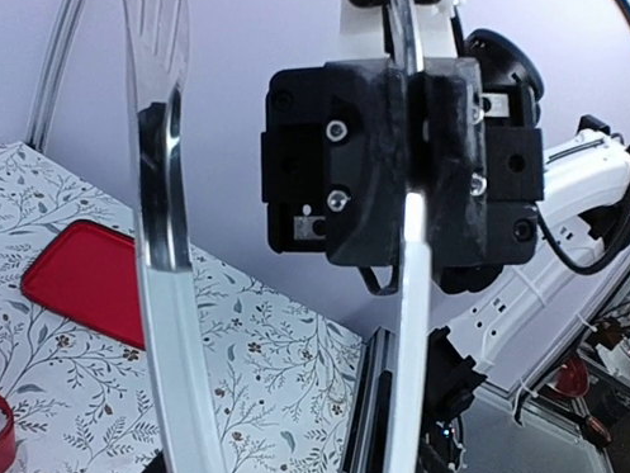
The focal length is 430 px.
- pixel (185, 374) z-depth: 6.9 cm.
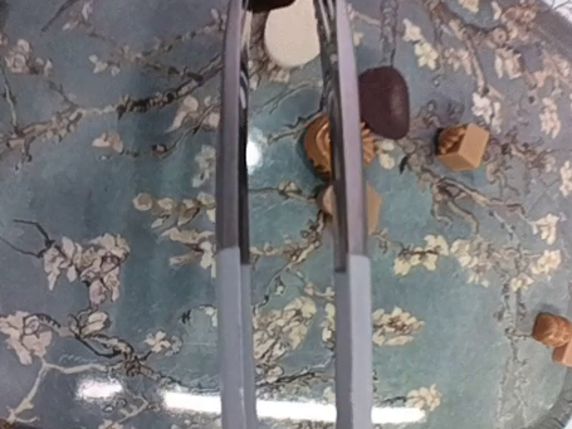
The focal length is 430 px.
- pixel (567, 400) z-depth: 26.1 cm.
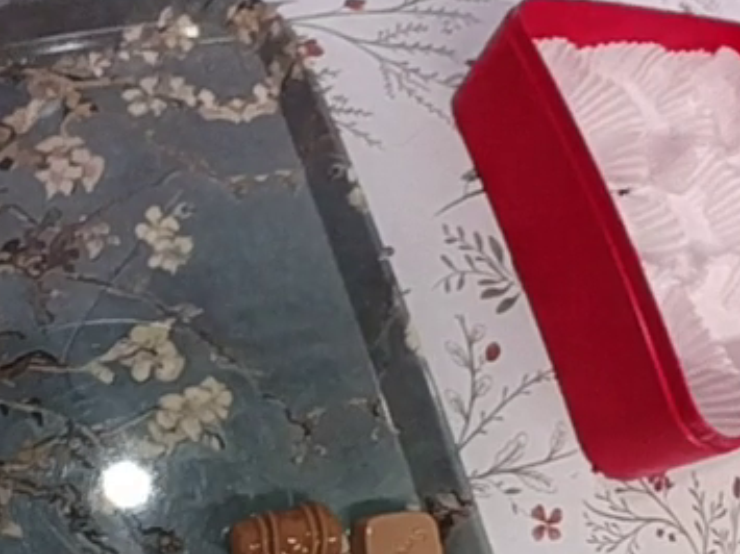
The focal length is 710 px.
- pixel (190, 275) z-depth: 22.4 cm.
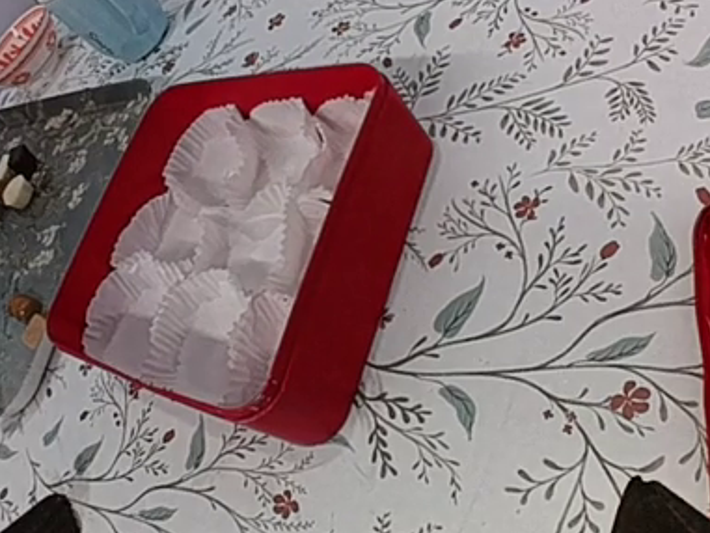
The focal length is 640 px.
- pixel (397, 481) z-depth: 26.7 cm.
